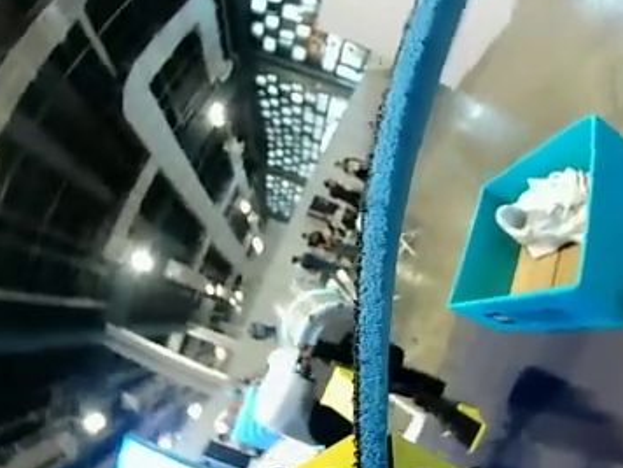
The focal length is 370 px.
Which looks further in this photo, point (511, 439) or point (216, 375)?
point (216, 375)

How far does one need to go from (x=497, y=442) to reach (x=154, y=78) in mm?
6792

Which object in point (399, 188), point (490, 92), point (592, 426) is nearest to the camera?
point (399, 188)

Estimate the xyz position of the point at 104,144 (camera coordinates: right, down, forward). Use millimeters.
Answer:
(-3373, -1553, 5181)

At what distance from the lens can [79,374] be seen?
5.57 meters

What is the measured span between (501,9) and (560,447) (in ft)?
18.79

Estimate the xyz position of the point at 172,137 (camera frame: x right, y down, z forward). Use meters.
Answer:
(-2.739, -1.934, 6.700)

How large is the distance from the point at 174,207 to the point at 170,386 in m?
3.63

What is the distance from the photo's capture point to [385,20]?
5148 millimetres

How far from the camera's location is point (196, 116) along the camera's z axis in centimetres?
710.1

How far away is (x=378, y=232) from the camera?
6.8 cm

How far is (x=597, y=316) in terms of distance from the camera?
37.9cm

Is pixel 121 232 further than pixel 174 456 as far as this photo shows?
Yes

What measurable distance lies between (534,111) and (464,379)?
2.77 metres

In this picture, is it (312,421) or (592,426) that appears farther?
(592,426)

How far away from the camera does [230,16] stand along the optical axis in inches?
266.15

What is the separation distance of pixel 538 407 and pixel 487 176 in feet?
9.96

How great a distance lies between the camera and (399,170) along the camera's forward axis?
0.06m

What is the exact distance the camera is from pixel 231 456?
4.46 m

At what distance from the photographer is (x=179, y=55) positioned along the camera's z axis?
5.94m

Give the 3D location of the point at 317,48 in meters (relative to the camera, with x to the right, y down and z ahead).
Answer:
(-0.026, -3.724, 6.729)

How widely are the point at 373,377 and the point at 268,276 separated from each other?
7.37 m

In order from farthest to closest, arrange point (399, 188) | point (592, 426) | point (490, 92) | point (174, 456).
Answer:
point (490, 92), point (174, 456), point (592, 426), point (399, 188)
